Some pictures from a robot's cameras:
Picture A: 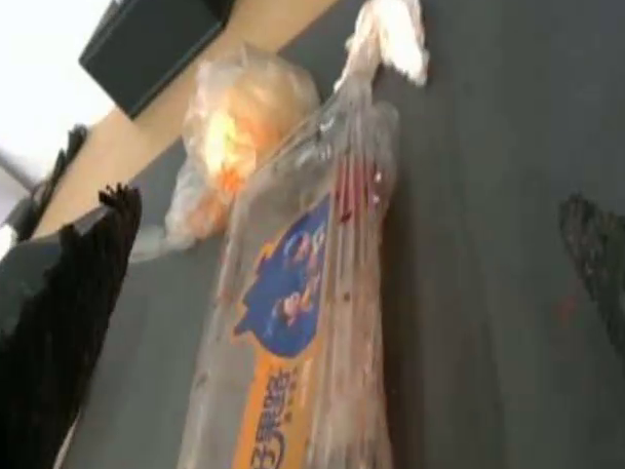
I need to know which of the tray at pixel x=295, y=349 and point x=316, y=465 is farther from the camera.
Between point x=316, y=465 and the tray at pixel x=295, y=349, the one that lies farther from the camera is the tray at pixel x=295, y=349.
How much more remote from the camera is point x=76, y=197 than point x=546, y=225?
With point x=546, y=225 set to zero depth, point x=76, y=197 sits at 53.3 cm.
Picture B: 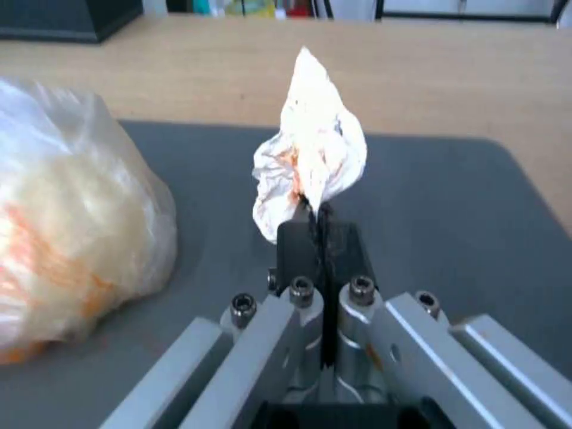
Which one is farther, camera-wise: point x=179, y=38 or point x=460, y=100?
Of point x=179, y=38 and point x=460, y=100, the one farther from the camera is point x=179, y=38.
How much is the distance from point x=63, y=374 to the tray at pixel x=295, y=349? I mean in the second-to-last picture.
Measured point to point, point x=63, y=374 and the tray at pixel x=295, y=349 are 13.3 cm apart.
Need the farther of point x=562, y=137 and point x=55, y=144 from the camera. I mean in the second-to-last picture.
Of point x=562, y=137 and point x=55, y=144, the more distant from the viewpoint is point x=55, y=144.
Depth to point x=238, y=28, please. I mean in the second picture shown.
From the lens, point x=238, y=28 is about 39.3 cm away.
